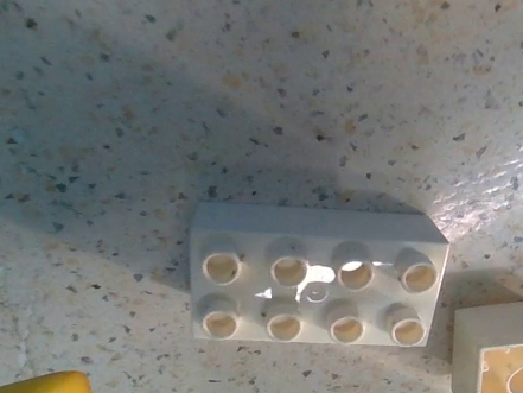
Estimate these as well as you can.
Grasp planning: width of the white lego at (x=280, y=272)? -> 1.4 inches
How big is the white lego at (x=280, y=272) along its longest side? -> 2.4 inches
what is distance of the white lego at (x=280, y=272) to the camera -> 4.4 inches
